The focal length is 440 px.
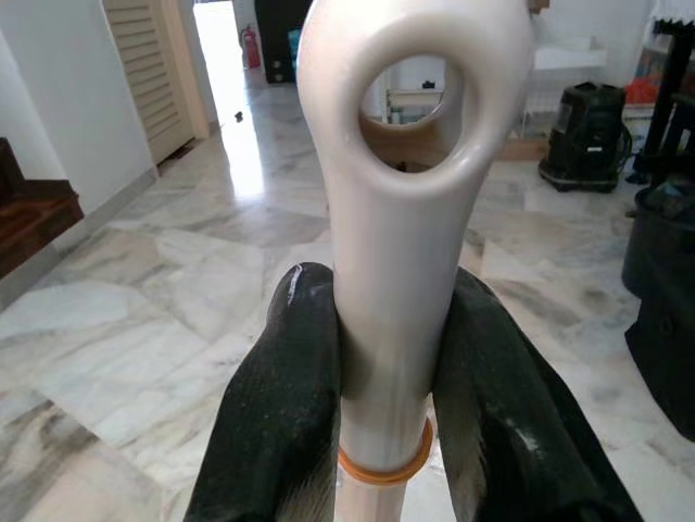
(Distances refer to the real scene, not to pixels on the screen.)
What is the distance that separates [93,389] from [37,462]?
0.200 metres

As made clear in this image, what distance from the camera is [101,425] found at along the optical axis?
3.428ft

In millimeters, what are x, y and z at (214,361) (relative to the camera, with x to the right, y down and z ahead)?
(-371, 273, 1199)

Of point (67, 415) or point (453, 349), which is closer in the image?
point (453, 349)

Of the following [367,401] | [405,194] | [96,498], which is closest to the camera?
[405,194]

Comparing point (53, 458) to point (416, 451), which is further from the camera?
point (53, 458)

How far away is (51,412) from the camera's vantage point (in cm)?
108.5

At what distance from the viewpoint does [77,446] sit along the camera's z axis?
3.281 feet

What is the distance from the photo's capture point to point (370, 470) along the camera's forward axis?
10.4 centimetres

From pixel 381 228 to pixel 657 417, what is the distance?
1.176m

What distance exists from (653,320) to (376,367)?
46.39 inches

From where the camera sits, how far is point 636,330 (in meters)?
1.126

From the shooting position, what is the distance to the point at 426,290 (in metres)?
0.070

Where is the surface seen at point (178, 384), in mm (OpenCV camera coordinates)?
(-444, 317, 1135)

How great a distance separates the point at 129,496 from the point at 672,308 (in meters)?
1.184

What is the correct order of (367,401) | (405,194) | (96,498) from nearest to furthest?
(405,194)
(367,401)
(96,498)

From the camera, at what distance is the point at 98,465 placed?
37.73 inches

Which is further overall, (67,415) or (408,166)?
(67,415)

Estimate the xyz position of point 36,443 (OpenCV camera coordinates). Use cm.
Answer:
(-72.2, 41.7, 101.5)

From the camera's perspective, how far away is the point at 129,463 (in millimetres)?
957

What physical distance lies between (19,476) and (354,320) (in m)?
1.213

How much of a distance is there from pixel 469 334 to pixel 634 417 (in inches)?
44.56

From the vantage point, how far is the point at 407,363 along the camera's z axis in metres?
0.080
